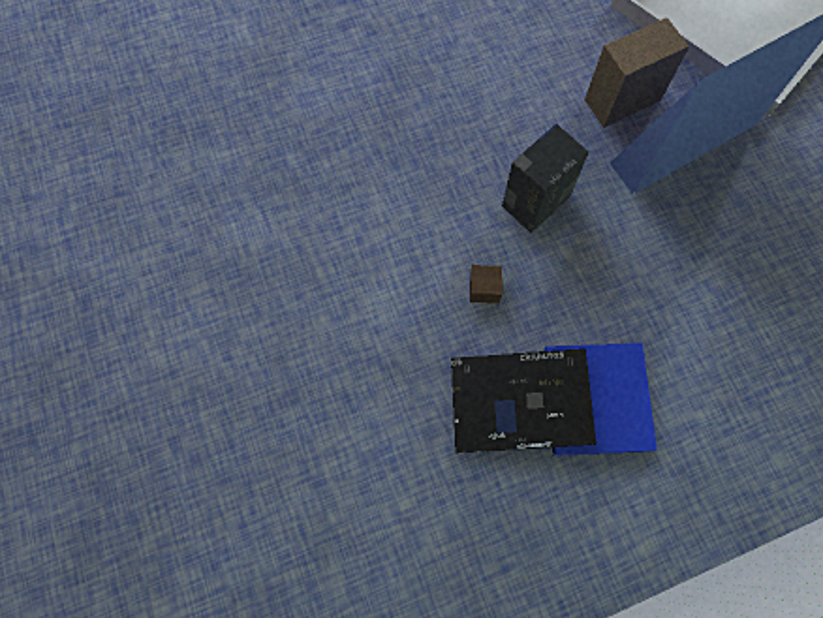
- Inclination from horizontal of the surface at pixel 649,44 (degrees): 0
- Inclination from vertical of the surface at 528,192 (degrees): 1
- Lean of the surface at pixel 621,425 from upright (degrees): 90
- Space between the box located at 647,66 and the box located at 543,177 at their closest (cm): 8
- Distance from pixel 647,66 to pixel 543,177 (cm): 15
